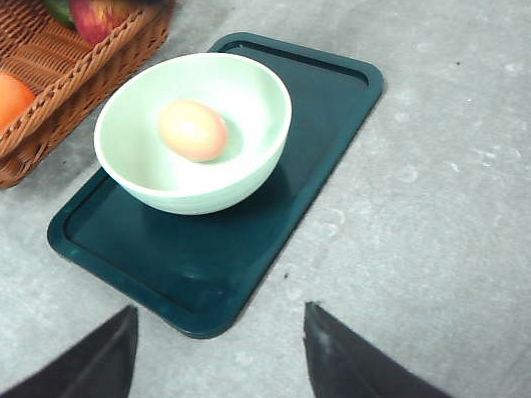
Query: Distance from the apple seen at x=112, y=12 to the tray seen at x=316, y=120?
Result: 19.8 centimeters.
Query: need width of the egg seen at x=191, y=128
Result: 5.8 centimeters.
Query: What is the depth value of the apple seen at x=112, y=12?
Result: 39.2 centimeters.
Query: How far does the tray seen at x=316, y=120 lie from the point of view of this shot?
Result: 36.4 centimeters.
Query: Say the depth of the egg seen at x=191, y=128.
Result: 32.8 centimeters.
